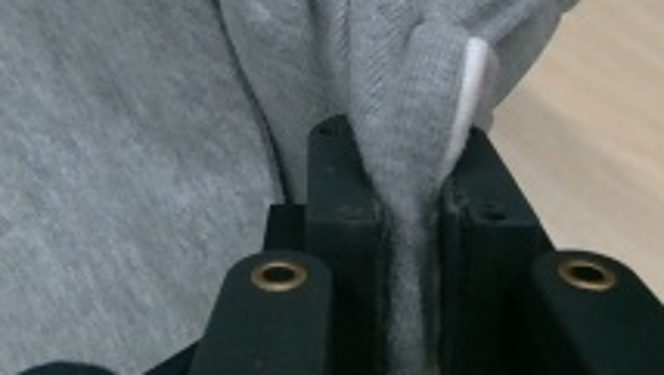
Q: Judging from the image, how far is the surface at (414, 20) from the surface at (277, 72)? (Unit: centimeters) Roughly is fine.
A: 2 cm
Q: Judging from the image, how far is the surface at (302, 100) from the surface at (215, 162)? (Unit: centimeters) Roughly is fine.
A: 2 cm
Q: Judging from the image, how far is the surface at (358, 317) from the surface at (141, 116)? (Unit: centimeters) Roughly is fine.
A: 6 cm
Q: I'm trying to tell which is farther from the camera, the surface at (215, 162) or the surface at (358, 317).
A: the surface at (215, 162)
